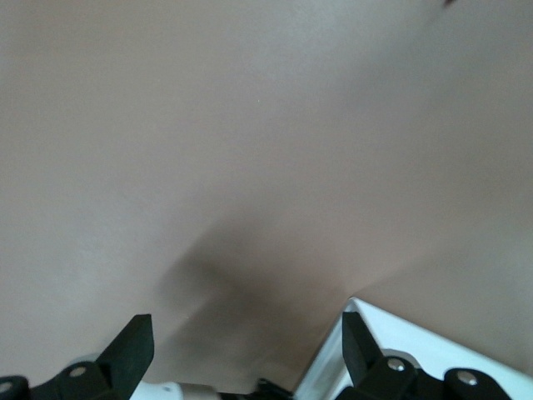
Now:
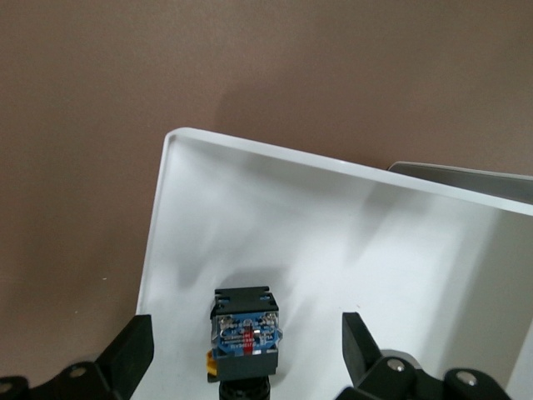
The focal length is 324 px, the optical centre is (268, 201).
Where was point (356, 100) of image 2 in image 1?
[337, 261]
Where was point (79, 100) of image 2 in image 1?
[197, 234]
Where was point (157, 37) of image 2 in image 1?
[241, 213]
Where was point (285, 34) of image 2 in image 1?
[305, 223]
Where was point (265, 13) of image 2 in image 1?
[297, 212]
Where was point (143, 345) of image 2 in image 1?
on the gripper
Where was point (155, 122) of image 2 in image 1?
[229, 250]
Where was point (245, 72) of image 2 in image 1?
[280, 236]
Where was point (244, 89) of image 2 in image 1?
[277, 244]
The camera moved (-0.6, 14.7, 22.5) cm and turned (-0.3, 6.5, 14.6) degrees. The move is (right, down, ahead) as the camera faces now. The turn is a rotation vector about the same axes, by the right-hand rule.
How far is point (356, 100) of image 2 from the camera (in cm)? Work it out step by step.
Match in image 1: (337, 261)
Lens distortion: small
Corrected for the turn = (337, 261) rotated by (0.3, -6.5, -14.6) degrees = (312, 244)
Shift in y = 244 - 100 = 144 px
Pixels from centre = 244 - 201 = 43 px
Depth = (focal length × move down - pixels from centre × move ahead) / shift = (324 × 14.7 - 43 × 22.5) / 144 = (4762.8 - 967.5) / 144 = 3795.3 / 144 = 26.4 cm
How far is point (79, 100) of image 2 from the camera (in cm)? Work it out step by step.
Match in image 1: (197, 234)
Lens distortion: small
Corrected for the turn = (197, 234) rotated by (0.3, -6.5, -14.6) degrees = (169, 255)
Shift in y = 255 - 100 = 155 px
Pixels from centre = 255 - 201 = 54 px
Depth = (focal length × move down - pixels from centre × move ahead) / shift = (324 × 14.7 - 54 × 22.5) / 155 = (4762.8 - 1215) / 155 = 3547.8 / 155 = 22.9 cm
